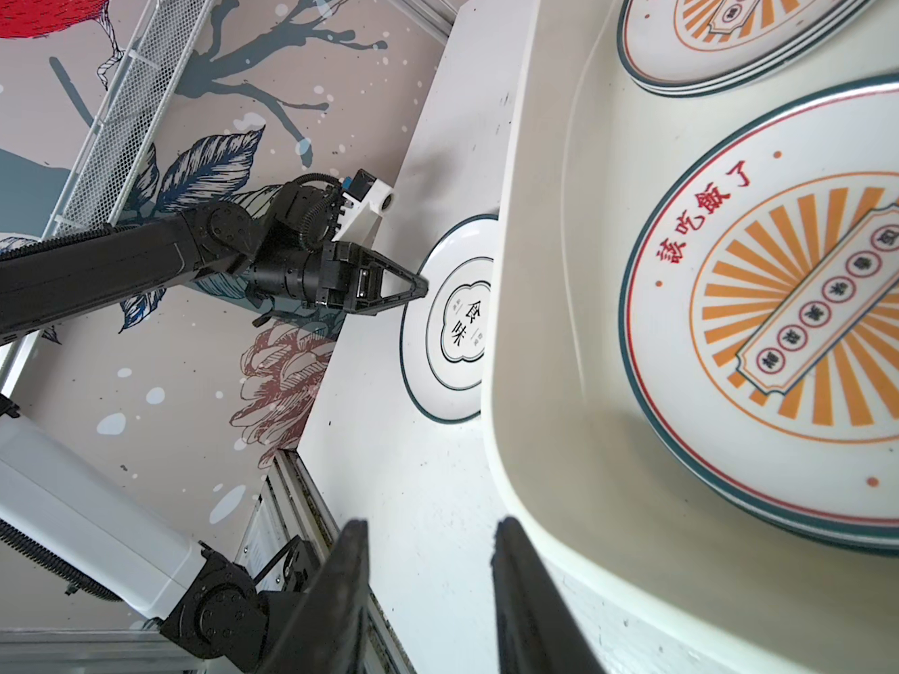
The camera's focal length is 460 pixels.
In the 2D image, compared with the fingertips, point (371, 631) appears lower.
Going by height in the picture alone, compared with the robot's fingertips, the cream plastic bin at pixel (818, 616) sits lower.
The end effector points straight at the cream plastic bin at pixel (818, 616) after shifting 4.8 inches to the right and 2.6 inches down.
